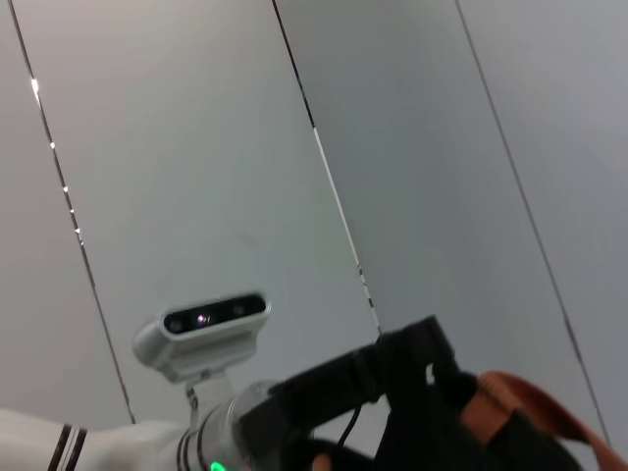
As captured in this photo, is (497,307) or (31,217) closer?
(497,307)

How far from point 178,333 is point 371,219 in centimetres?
59.7

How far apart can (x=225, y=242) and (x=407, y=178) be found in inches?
12.28

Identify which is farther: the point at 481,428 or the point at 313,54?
the point at 313,54

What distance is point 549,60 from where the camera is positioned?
563 millimetres

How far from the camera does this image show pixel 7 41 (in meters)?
0.887

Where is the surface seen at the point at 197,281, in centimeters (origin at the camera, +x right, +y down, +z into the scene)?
(-19.1, 6.9, 92.2)

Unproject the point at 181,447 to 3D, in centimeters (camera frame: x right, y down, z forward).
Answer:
(-9.5, 14.3, 40.6)

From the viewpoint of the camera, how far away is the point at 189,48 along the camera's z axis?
980mm

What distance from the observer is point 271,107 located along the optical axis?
1.012m

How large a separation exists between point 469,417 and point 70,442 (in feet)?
1.046

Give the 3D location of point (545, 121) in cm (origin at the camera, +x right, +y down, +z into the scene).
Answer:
(22.0, -11.4, 58.8)

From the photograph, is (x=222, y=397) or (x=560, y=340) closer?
(x=222, y=397)

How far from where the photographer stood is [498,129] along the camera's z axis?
648 millimetres

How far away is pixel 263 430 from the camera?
0.307 meters

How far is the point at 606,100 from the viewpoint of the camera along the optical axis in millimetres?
521

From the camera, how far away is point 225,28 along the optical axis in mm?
1006

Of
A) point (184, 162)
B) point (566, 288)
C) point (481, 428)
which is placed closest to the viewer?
point (481, 428)

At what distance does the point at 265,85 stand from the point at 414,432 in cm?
83.1

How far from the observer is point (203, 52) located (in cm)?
98.7

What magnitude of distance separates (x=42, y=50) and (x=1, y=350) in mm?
444

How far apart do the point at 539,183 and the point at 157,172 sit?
0.574 m

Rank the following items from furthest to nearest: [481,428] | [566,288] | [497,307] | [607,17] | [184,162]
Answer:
[184,162]
[497,307]
[566,288]
[607,17]
[481,428]
